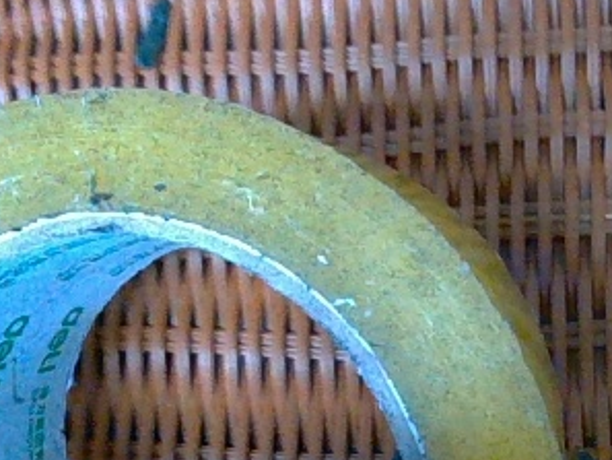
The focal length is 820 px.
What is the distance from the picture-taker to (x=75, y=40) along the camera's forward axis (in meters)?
0.190

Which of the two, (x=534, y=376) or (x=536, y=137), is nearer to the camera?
(x=534, y=376)

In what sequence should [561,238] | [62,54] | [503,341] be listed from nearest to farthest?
[503,341] < [561,238] < [62,54]

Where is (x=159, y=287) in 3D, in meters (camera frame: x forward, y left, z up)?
(0.174, 0.030, -0.012)

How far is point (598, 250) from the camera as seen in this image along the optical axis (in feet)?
0.498

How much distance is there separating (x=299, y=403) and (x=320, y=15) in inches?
3.16

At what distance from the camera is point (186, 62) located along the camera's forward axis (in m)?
0.181

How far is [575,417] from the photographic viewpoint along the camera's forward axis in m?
0.149

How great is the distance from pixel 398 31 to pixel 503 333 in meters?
0.100

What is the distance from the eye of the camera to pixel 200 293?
6.74 inches

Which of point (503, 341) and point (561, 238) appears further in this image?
point (561, 238)

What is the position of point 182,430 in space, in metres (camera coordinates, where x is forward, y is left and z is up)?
(0.171, 0.025, -0.041)

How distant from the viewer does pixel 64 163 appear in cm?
9.8

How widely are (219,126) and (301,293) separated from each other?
2.1 centimetres

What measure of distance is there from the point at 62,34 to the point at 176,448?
0.306ft

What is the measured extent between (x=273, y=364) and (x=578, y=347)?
0.060 m

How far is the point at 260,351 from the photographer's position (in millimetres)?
167

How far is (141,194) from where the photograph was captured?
96 mm

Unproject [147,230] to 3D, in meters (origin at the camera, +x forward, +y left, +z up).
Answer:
(0.100, 0.018, 0.000)

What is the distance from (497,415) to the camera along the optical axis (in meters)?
0.086

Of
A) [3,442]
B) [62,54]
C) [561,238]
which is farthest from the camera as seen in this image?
[62,54]

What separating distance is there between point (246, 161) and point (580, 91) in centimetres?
9.0
